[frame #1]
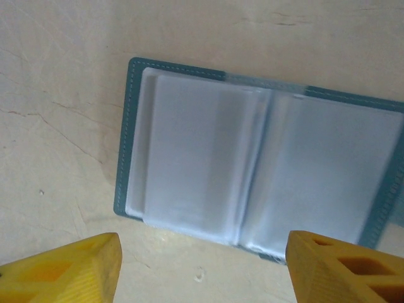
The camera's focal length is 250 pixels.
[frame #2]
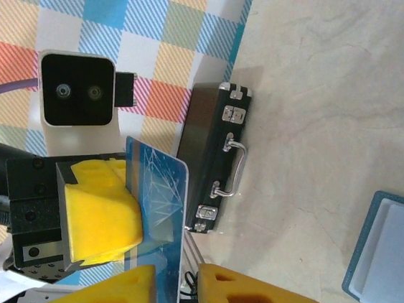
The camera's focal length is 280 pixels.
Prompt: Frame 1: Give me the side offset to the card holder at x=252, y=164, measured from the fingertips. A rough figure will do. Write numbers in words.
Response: right: three centimetres

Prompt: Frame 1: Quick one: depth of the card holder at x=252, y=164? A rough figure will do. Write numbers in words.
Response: fourteen centimetres

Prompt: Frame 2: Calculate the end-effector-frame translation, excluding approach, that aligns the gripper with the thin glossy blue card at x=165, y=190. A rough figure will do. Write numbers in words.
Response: left: zero centimetres and up: three centimetres

